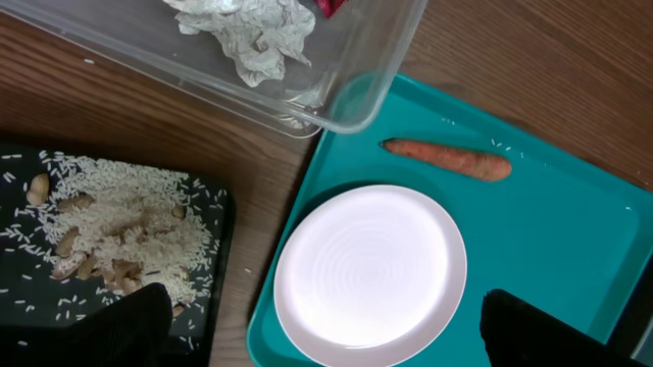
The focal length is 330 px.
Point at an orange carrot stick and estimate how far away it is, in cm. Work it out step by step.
Position in the image: (484, 166)
Edges: (384, 141), (511, 172)
Apparent span = √((511 − 384)² + (172 − 141)²) = 131 px
Real span ≈ 12.4 cm
Distance = focal length × real span / apparent span = 330 × 12.4 / 131 = 31.2 cm
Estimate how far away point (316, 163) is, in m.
0.287
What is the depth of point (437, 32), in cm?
29.8
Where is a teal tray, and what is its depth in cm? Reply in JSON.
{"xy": [556, 228], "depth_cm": 36.2}
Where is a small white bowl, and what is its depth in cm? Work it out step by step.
Position in the image: (370, 276)
Edges: (275, 276), (465, 276)
Apparent span = 465 − 275 = 190 px
Real span ≈ 18.5 cm
Distance = focal length × real span / apparent span = 330 × 18.5 / 190 = 32.1 cm
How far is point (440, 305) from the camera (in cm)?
33.5
